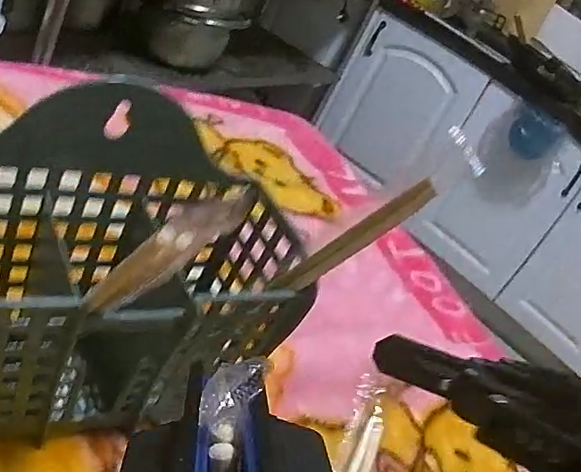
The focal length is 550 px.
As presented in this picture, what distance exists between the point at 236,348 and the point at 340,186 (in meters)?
0.40

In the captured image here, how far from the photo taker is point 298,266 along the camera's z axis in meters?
0.25

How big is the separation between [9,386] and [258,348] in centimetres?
12.2

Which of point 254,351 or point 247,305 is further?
point 254,351

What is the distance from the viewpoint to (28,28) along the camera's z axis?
36.42 inches

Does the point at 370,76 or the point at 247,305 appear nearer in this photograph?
the point at 247,305

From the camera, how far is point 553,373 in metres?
0.25

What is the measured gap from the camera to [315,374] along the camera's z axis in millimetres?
368

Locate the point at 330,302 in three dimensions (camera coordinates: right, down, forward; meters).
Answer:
(0.033, 0.054, 0.450)

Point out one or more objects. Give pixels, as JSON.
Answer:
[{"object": "dark green mesh utensil holder", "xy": [73, 295]}]

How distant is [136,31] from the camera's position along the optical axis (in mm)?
1073

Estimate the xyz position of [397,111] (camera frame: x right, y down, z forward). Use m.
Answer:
(0.347, -0.397, 1.710)

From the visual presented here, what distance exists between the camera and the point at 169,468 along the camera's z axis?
0.278 ft

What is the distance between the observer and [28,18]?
35.36 inches

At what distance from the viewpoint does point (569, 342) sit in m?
1.63

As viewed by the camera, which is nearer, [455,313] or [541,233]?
[455,313]

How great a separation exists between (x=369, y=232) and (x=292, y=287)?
0.152ft

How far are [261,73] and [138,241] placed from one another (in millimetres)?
1187
